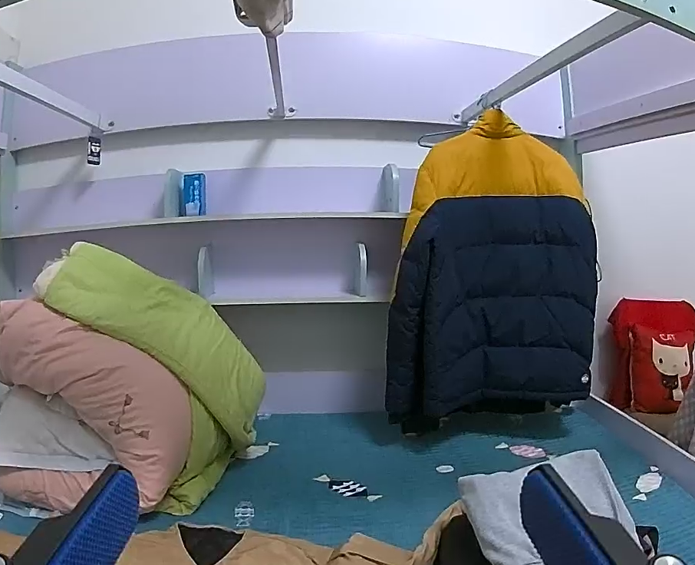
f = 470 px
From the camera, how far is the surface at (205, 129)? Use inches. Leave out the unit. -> 53.6
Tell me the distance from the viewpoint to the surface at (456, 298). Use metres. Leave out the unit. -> 1.111
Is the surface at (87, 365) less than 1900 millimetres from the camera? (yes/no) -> Yes.
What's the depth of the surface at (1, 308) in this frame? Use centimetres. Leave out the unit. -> 87.1
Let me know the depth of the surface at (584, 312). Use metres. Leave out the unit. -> 1.094
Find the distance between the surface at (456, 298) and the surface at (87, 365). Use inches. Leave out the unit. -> 33.0
